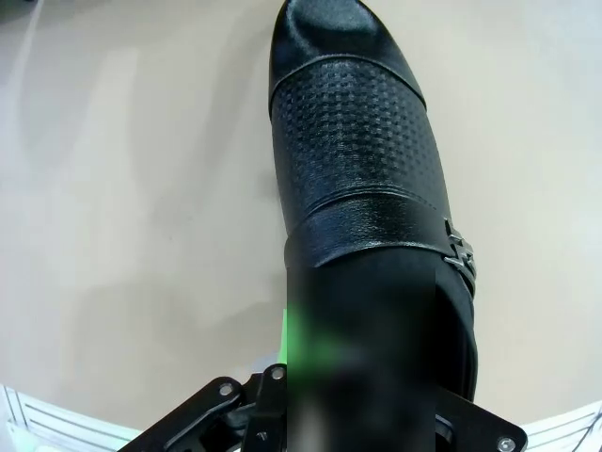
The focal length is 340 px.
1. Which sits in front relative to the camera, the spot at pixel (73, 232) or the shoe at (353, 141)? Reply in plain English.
The nearer to the camera, of the spot at pixel (73, 232) and the shoe at (353, 141), is the shoe at (353, 141).
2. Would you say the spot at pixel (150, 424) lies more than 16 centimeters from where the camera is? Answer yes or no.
yes
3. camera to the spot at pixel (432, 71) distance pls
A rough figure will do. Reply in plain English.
Looking through the camera, the spot at pixel (432, 71) is about 19 centimeters away.
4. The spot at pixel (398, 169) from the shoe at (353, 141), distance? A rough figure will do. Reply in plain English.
The 3D distance between the spot at pixel (398, 169) and the shoe at (353, 141) comes to 2 centimeters.
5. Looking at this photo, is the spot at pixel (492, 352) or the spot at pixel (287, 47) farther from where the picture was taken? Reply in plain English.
Of the spot at pixel (492, 352) and the spot at pixel (287, 47), the more remote from the camera is the spot at pixel (492, 352).
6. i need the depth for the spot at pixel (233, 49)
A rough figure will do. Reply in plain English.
The camera depth at the spot at pixel (233, 49) is 19 centimeters.
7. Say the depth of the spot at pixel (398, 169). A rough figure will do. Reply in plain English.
From the lens, the spot at pixel (398, 169) is about 12 centimeters away.
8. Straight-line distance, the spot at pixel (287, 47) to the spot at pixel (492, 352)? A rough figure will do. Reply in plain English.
The estimated distance from the spot at pixel (492, 352) to the spot at pixel (287, 47) is 24 centimeters.
